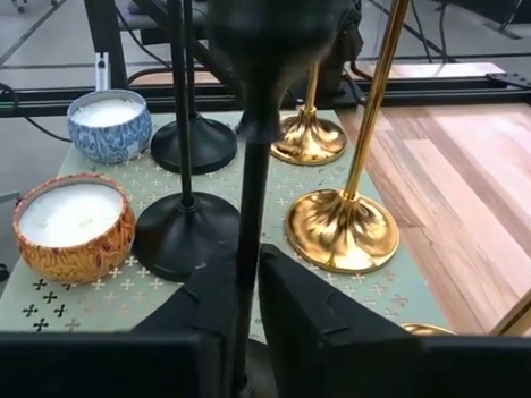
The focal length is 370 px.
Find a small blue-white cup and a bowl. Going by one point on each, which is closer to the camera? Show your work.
Small blue-white cup: pixel (110, 143), depth ≈ 26.1 cm
Bowl: pixel (72, 216), depth ≈ 19.9 cm
Comparison: 19.9 < 26.1
Closer to the camera: bowl
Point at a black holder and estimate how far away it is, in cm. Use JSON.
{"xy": [187, 222], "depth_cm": 20.7}
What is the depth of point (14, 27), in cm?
357.2
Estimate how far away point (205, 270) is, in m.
0.084
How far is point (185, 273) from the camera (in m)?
0.199
